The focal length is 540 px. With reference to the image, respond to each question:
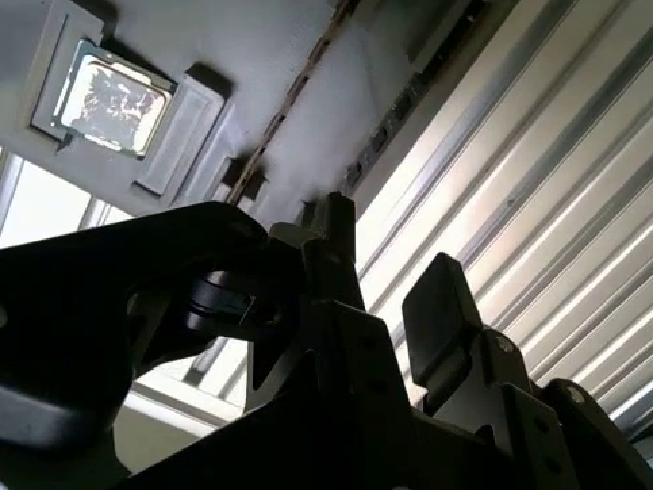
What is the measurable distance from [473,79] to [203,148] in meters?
0.113

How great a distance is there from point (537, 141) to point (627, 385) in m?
0.160

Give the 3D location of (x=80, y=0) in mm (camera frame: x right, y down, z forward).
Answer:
(-87, -86, 199)

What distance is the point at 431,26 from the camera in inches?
7.88

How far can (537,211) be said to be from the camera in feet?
0.787

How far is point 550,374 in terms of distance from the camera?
0.286 meters

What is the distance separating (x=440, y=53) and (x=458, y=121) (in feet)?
0.146

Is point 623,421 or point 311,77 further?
point 623,421

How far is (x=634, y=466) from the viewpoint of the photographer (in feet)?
0.296

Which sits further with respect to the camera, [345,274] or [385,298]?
[385,298]

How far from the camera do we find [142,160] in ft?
0.732

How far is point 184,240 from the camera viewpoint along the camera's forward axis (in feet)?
0.332

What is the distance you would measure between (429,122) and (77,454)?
7.29 inches

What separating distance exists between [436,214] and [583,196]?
6.7 cm

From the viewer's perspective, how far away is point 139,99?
0.696ft

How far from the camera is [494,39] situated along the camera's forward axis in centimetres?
20.6

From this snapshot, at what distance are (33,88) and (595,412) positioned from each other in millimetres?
216

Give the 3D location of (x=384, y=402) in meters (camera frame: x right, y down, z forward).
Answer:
(0.008, 0.023, 0.076)

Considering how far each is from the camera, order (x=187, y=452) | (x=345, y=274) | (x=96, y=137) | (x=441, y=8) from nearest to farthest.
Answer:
(x=187, y=452)
(x=345, y=274)
(x=441, y=8)
(x=96, y=137)

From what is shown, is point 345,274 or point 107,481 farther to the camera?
point 345,274

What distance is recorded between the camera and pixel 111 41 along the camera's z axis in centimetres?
20.9

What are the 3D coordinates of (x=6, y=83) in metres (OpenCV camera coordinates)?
(-0.124, -0.063, 0.219)

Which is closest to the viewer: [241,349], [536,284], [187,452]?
[187,452]
